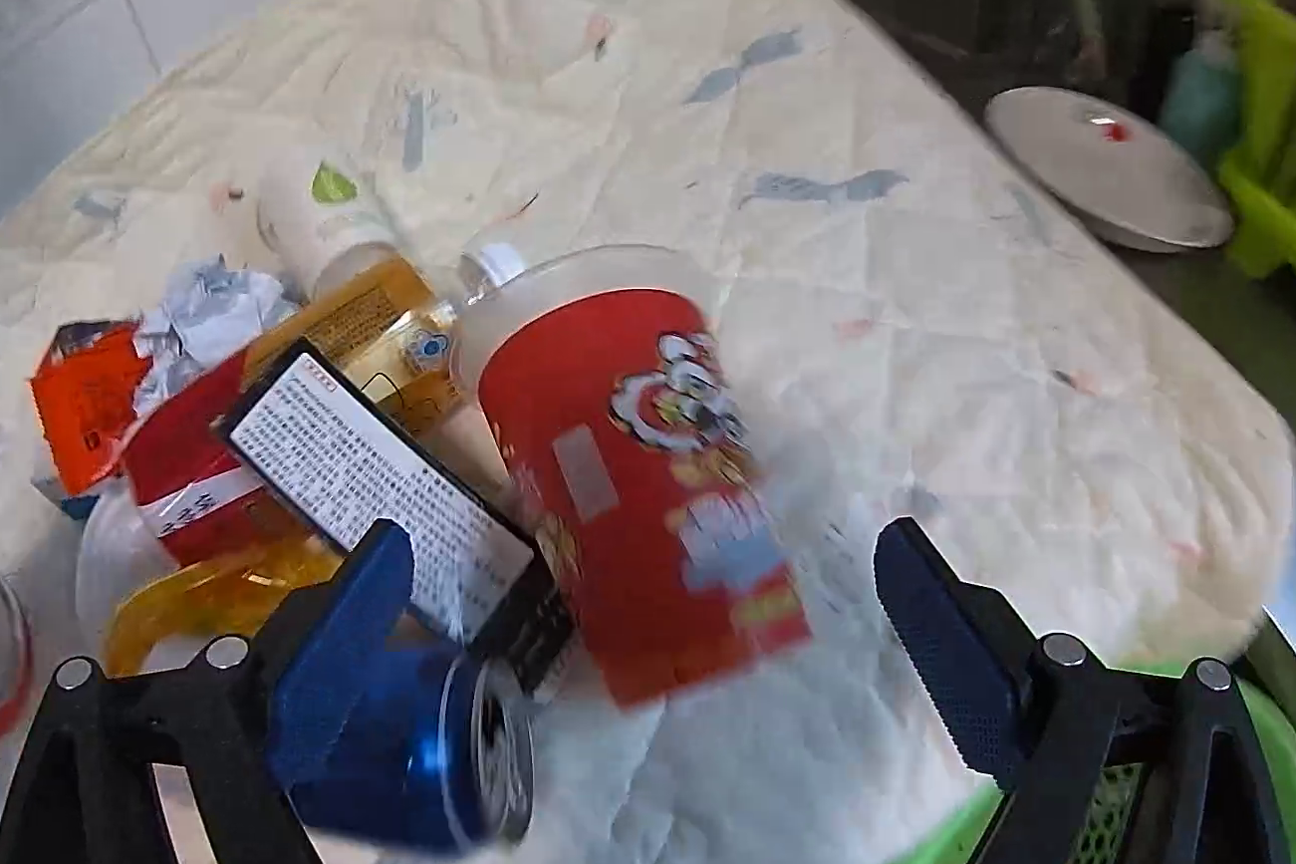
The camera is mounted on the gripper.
Prompt: If the photo is revealed on screen with an upward wipe, which of the blue can located at (439,754) or the red paper cup located at (640,476) shows up first?
Response: the blue can

Prompt: Would a hand coming straight in from the right edge of the frame pass the white label located at (381,476)'s horizontal position before reaching the red paper cup located at (640,476)'s?
Response: no

Prompt: To push the blue can located at (439,754) off the nearer of the photo's left and right edges, which side of it do I poke, right or left?
Response: right

Prompt: Is it accurate to tell a viewer of this photo that the red paper cup located at (640,476) sits on the left side of the blue can located at (439,754)?
Response: no

Prompt: A list sorted from nearest to farthest from the camera puts the white label located at (381,476) before the blue can located at (439,754). Is that order correct or wrong?
Response: wrong

Prompt: Would tapping the white label located at (381,476) from the right move it closer to the middle of the image?
Response: no

